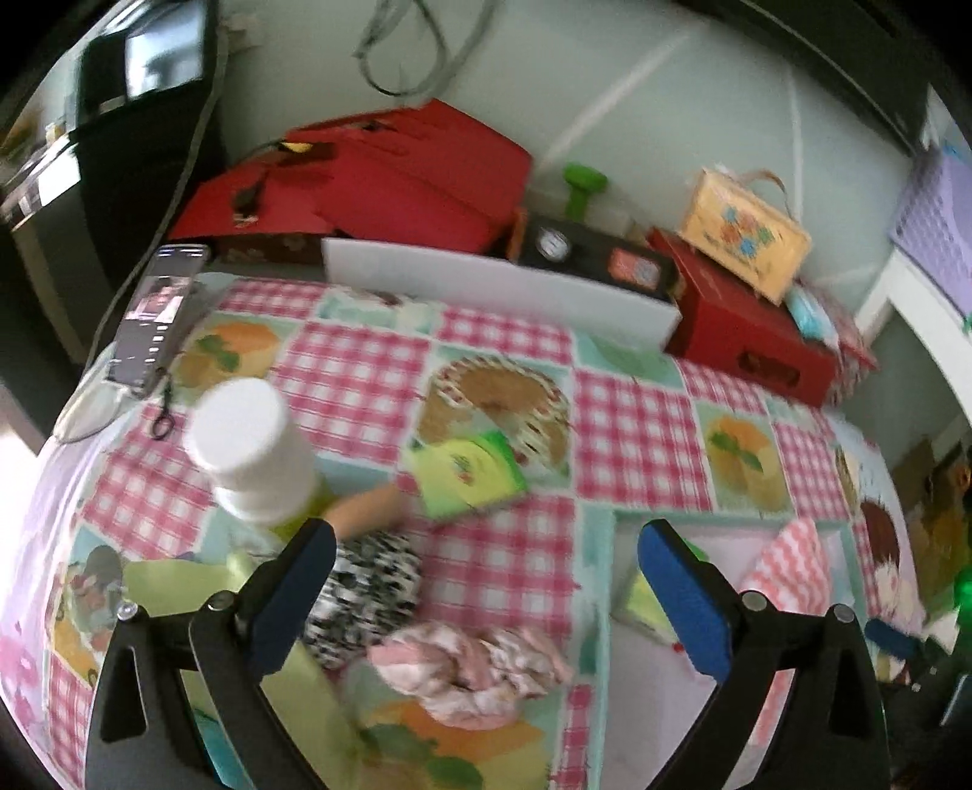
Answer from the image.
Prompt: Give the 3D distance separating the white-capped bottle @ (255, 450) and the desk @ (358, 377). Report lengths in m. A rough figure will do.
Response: 0.16

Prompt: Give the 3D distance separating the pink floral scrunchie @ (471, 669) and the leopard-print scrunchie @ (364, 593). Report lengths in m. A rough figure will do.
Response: 0.06

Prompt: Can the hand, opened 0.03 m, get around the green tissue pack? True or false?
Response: False.

